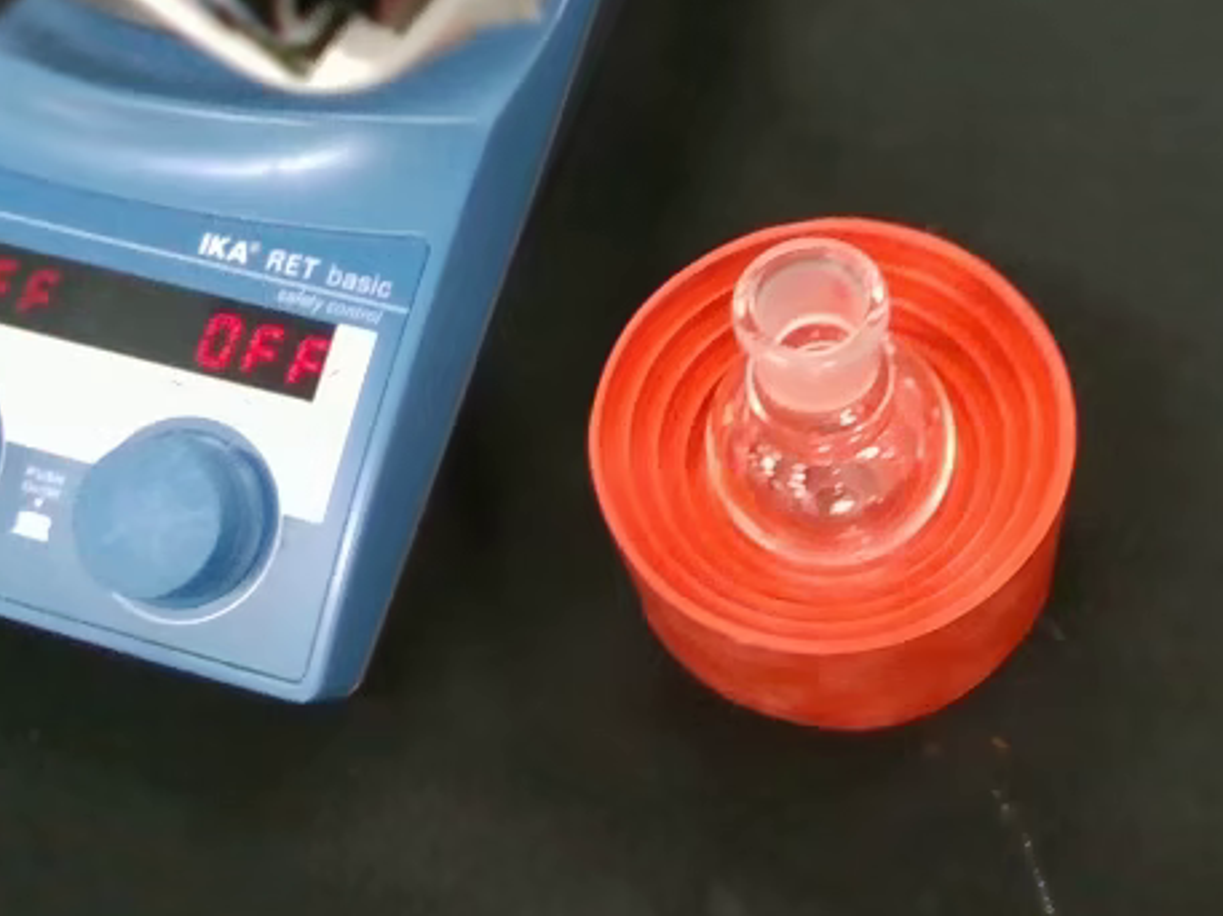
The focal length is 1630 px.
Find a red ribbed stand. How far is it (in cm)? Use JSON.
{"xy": [857, 649], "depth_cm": 29.5}
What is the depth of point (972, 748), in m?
0.333
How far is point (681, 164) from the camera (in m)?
0.406
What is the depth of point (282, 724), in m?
0.343
